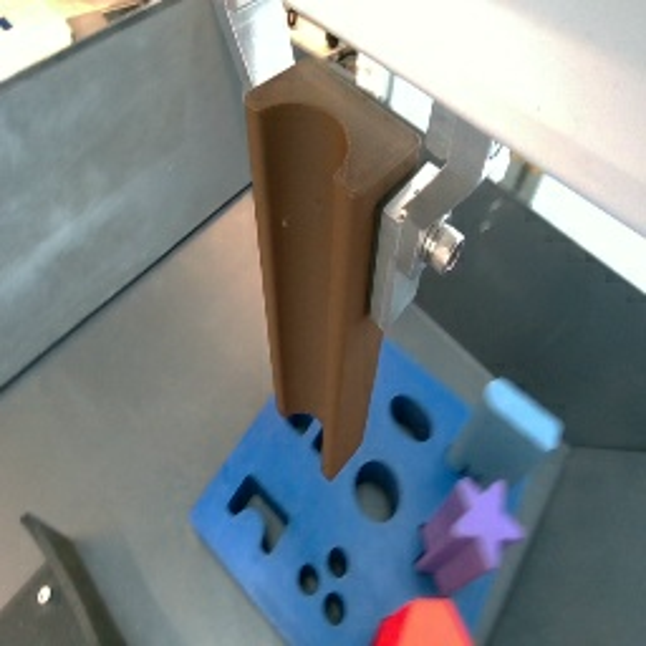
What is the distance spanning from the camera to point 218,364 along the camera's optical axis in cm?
46.4

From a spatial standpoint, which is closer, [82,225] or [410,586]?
[410,586]

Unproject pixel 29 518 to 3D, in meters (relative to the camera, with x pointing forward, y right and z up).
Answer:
(0.317, -0.233, -0.120)

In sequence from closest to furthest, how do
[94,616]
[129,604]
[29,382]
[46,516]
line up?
[94,616], [129,604], [46,516], [29,382]

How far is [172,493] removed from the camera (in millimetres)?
400

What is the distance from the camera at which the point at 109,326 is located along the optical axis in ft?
1.58

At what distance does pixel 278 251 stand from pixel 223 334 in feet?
1.13

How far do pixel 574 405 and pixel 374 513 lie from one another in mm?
232

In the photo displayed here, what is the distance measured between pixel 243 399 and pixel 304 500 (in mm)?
130

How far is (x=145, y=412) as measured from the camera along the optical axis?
1.429 ft

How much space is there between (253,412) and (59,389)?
22.3cm

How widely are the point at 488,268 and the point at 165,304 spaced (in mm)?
387

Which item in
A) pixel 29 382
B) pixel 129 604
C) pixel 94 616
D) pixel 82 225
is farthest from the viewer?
pixel 82 225

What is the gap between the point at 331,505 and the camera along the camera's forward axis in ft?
1.15

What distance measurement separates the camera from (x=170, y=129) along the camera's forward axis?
53.0 cm

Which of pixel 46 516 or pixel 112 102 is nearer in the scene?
pixel 46 516

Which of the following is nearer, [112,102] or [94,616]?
[94,616]

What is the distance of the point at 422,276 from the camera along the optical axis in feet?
1.60

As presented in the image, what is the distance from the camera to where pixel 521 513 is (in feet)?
1.32

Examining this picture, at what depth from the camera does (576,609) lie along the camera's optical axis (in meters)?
0.33

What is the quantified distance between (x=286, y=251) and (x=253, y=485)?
267mm

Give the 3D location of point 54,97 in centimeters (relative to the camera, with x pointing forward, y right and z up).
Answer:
(46.2, -31.0, 20.1)

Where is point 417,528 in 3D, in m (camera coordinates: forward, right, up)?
(0.344, 0.090, -0.136)
